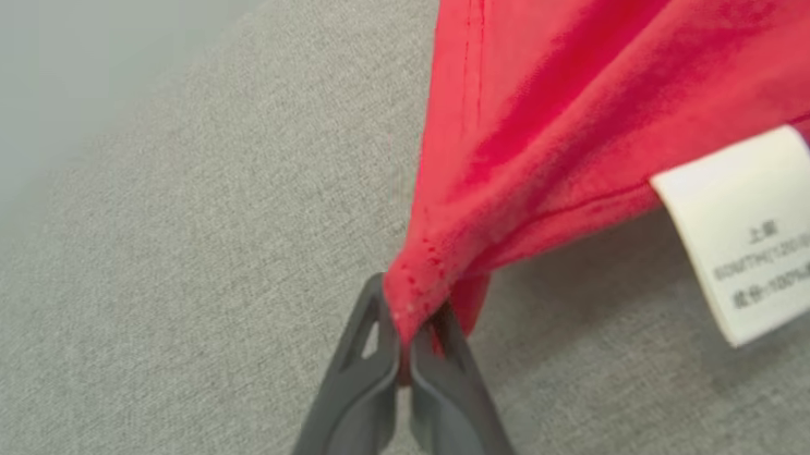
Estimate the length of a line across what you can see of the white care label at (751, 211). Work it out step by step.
True size ≈ 3.1 cm
Edge pixels: (723, 149), (799, 314)
Size in the image = √((799 - 723)² + (314 - 149)²) = 182 px
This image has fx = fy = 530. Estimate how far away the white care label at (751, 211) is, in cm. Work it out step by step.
Distance from the camera = focal length × true size / size in the image = 530 × 3.1 / 182 = 9.0 cm
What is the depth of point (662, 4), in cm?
12.0
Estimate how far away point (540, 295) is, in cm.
13.2
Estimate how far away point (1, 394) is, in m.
0.222
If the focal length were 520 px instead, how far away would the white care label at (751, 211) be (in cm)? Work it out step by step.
Distance from the camera = focal length × true size / size in the image = 520 × 3.1 / 182 = 8.9 cm
